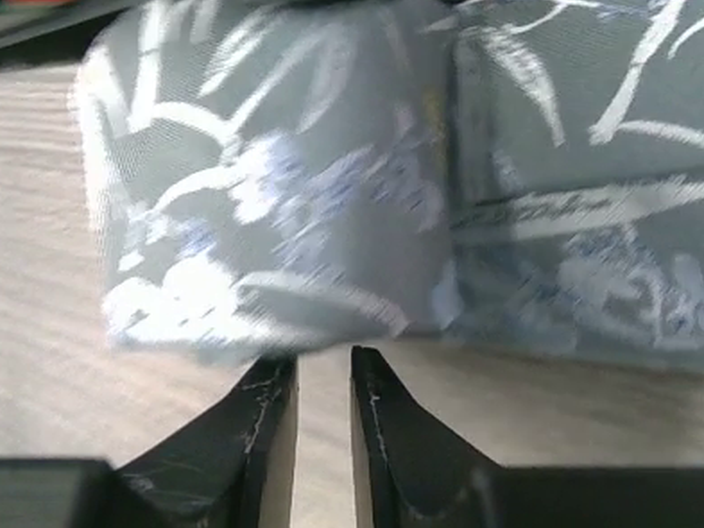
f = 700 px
I need the actual distance from pixel (402, 292) to pixel (396, 417), not the on-screen one. No need to be exact. Write numbers in words. Answer: nineteen millimetres
I need the actual distance from pixel (565, 362) to pixel (267, 229), not the on-screen one. No need to be exact. Write numbers in words. Answer: sixty-seven millimetres
I need the actual distance from pixel (454, 306) to pixel (110, 219), not the on-screen one. No need to be exact. Write numbers in words. Answer: sixty-two millimetres
What depth would a depth sensor at the camera report for pixel (396, 417)? No need to be exact. Write numbers in words. Answer: one hundred four millimetres
Let me know the depth of pixel (690, 153). No need to be exact. Write numbers in words. Answer: one hundred eleven millimetres
Which object, pixel (565, 362) or pixel (267, 229), has more distance to the camera? Answer: pixel (565, 362)
Camera-to-pixel (110, 219) range? No need to be exact. Write numbers in words. Answer: one hundred twenty-two millimetres
